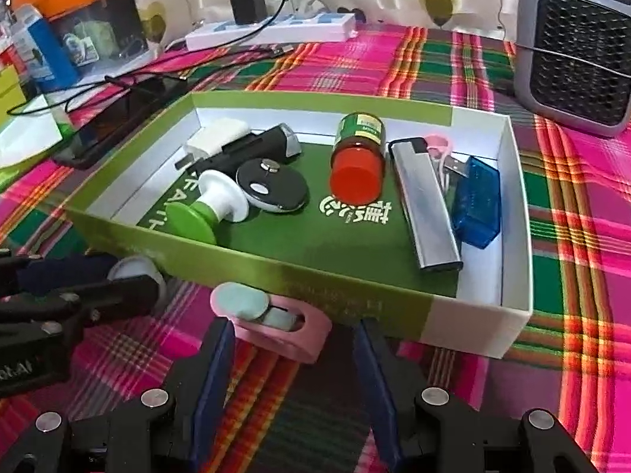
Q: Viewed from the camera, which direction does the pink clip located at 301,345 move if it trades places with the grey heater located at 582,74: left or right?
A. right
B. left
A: A
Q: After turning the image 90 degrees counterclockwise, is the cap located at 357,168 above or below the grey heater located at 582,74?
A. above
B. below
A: B
